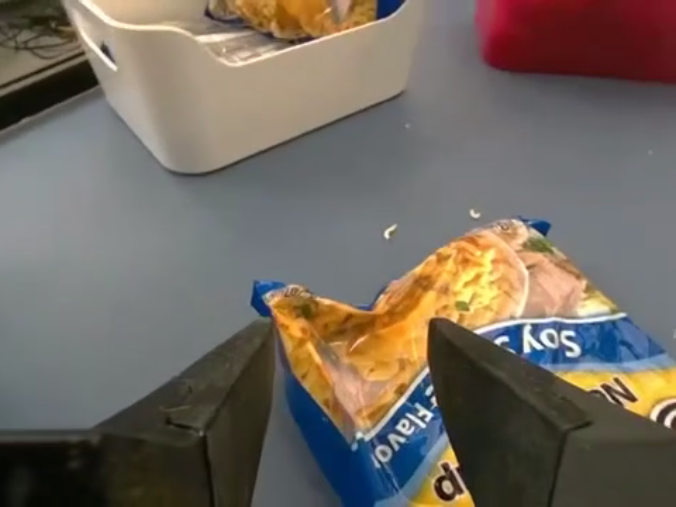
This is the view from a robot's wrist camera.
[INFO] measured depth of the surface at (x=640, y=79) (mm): 333
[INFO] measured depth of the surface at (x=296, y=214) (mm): 228
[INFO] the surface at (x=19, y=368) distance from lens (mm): 164
